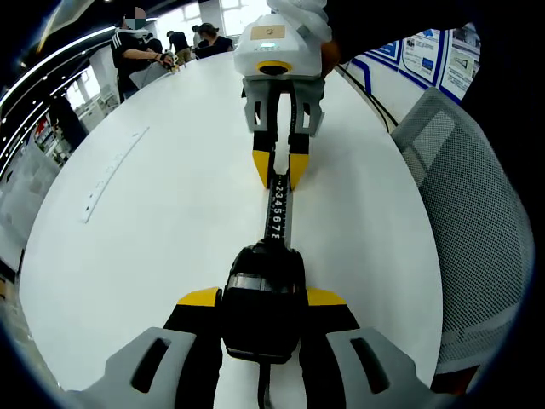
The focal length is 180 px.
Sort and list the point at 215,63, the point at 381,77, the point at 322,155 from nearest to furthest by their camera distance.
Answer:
1. the point at 322,155
2. the point at 215,63
3. the point at 381,77

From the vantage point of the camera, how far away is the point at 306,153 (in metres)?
0.18

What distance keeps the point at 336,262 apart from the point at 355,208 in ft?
0.24

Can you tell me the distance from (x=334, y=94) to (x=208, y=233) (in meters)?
0.48

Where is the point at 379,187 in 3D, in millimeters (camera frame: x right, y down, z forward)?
(159, -27, 221)

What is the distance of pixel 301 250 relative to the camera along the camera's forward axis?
18.0 centimetres

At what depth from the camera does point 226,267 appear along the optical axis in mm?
172

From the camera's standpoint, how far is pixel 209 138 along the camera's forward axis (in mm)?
298

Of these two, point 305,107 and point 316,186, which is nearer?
point 305,107

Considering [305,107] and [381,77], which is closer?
[305,107]

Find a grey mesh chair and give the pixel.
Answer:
[477,213]

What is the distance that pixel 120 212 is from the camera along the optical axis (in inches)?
8.57

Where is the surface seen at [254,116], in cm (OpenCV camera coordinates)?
(-1.5, -9.9, 18.0)

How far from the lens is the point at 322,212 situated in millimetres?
203

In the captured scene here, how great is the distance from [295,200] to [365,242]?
98mm

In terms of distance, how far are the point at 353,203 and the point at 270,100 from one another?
0.16m

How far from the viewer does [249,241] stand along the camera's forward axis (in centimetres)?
18.7

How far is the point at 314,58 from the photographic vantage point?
3.70 inches
